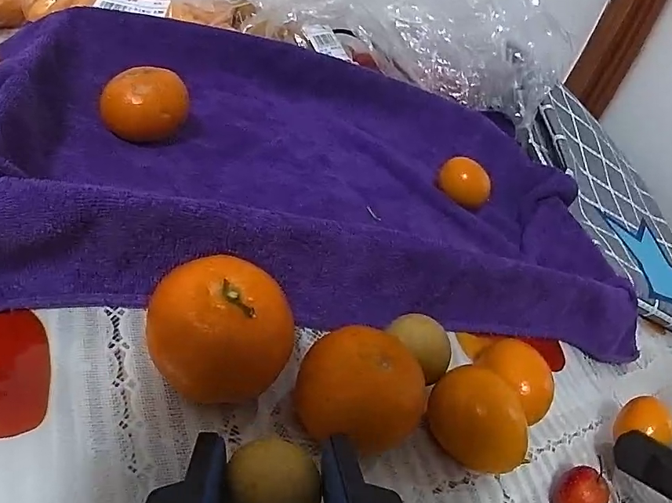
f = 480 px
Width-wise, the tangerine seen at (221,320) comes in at 40 mm.
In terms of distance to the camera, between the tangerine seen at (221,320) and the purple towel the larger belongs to the purple towel.
